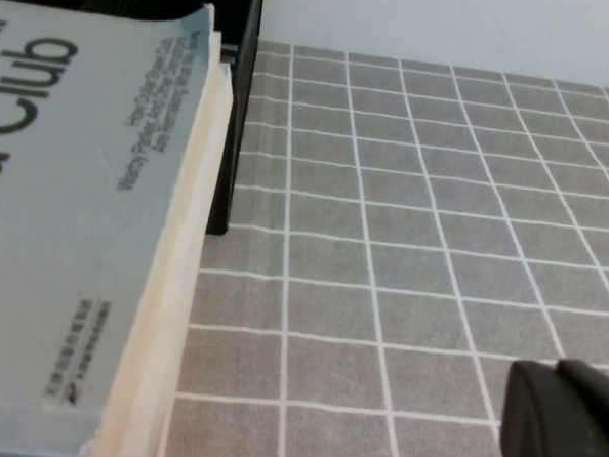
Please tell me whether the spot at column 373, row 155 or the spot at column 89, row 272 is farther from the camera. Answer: spot at column 373, row 155
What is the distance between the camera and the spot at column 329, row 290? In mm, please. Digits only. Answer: 352
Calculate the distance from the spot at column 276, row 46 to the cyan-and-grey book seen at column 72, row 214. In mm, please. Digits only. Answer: 433
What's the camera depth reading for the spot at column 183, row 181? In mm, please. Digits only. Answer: 173
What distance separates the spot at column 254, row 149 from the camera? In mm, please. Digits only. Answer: 437
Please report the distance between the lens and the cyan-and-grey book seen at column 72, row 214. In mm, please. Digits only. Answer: 154
